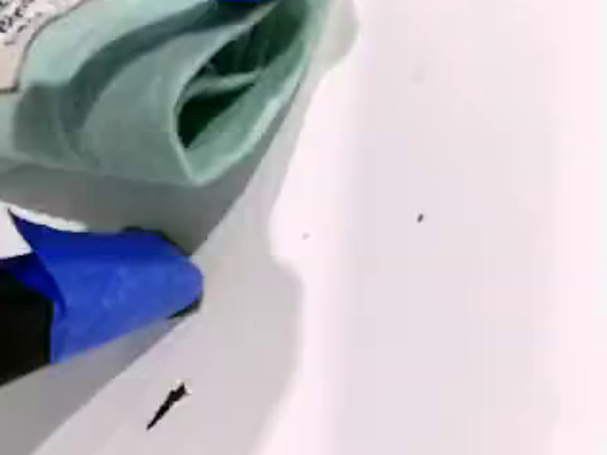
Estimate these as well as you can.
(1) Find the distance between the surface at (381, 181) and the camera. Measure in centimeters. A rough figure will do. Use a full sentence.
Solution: The estimated depth of the surface at (381, 181) from the camera is 8 cm.
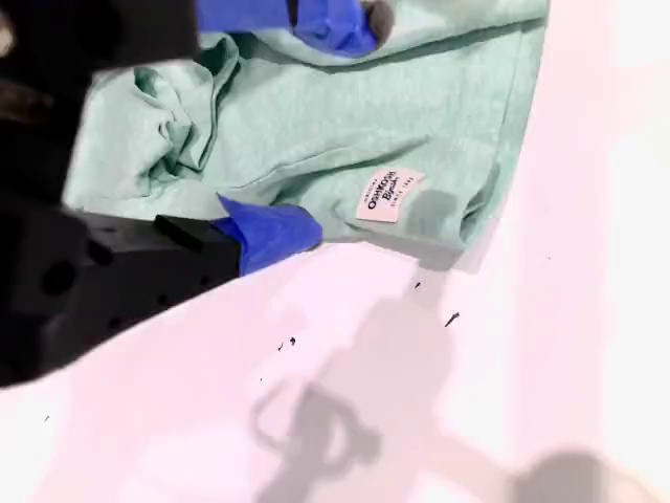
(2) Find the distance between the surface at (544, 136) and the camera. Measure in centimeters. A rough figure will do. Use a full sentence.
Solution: The estimated depth of the surface at (544, 136) from the camera is 12 cm.
